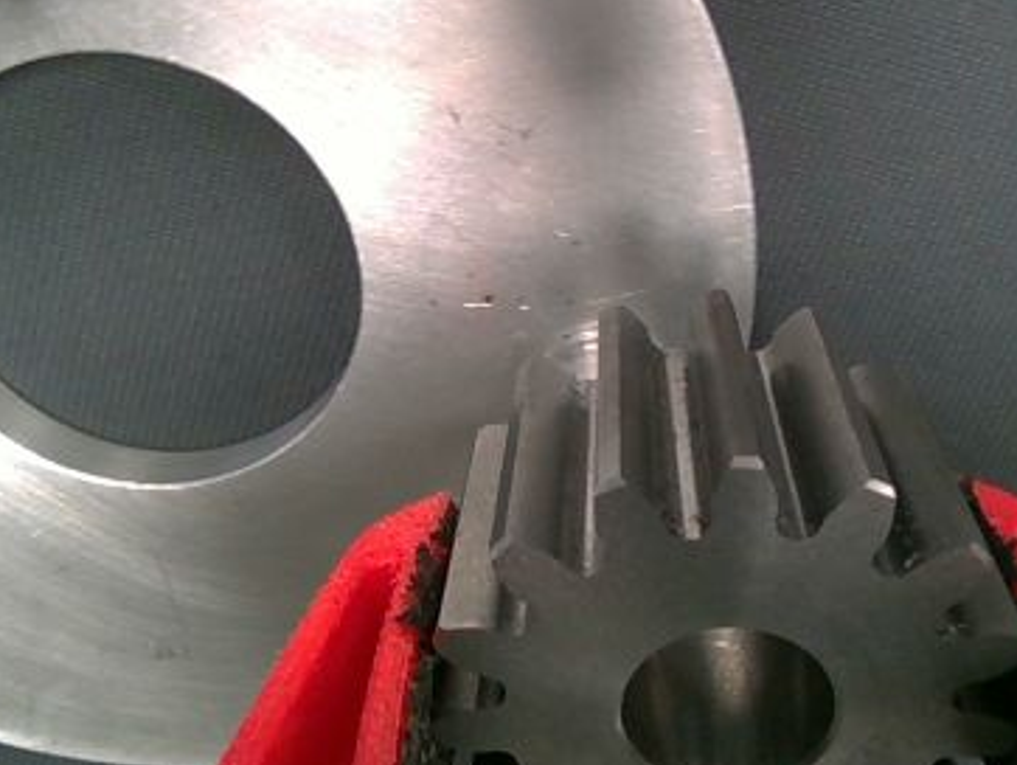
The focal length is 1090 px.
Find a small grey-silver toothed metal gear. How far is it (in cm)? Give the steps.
Location: (726, 603)
Edge pixels: (456, 551), (1015, 666)
Size in pixels = √((1015 - 456)² + (666 - 551)²) = 571 px
Physical size ≈ 4.1 cm
Distance = focal length × physical size / size in pixels = 1090 × 4.1 / 571 = 7.8 cm
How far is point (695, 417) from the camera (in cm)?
8.2
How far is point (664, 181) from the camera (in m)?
0.112
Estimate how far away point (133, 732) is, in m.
0.135
